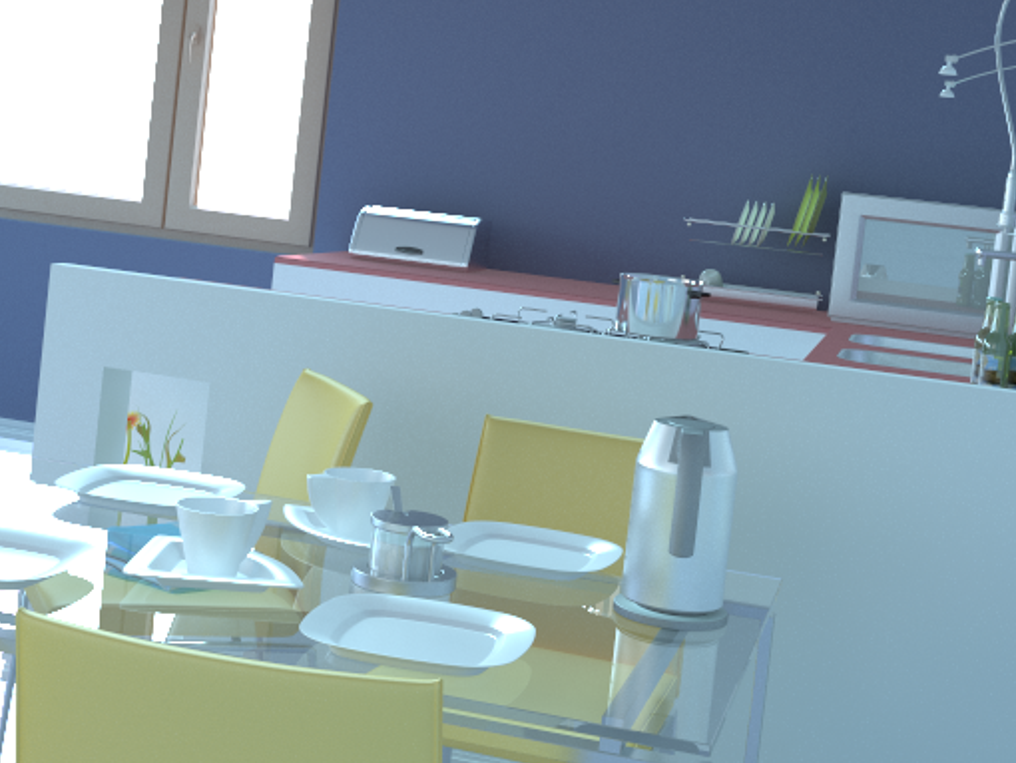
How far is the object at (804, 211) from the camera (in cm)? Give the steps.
Endpoints: (818, 178), (796, 244)
Actual span ≈ 19.8 cm
Span in pixels = √((818 - 796)² + (244 - 178)²) = 70 px
Focal length ≈ 1770 px
Distance = focal length × actual span / span in pixels = 1770 × 19.8 / 70 = 500.7 cm
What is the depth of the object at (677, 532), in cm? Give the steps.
Endpoints: (690, 416), (664, 623)
Actual span ≈ 23.9 cm
Span in pixels = √((690 - 664)² + (623 - 416)²) = 209 px
Distance = focal length × actual span / span in pixels = 1770 × 23.9 / 209 = 202.4 cm
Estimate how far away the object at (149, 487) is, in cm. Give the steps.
Endpoints: (61, 476), (240, 495)
Actual span ≈ 23.8 cm
Span in pixels = √((240 - 61)² + (495 - 476)²) = 180 px
Distance = focal length × actual span / span in pixels = 1770 × 23.8 / 180 = 234.0 cm
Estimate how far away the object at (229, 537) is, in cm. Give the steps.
Endpoints: (177, 510), (269, 510)
Actual span ≈ 10.2 cm
Span in pixels = 269 - 177 = 92 px
Distance = focal length × actual span / span in pixels = 1770 × 10.2 / 92 = 196.2 cm
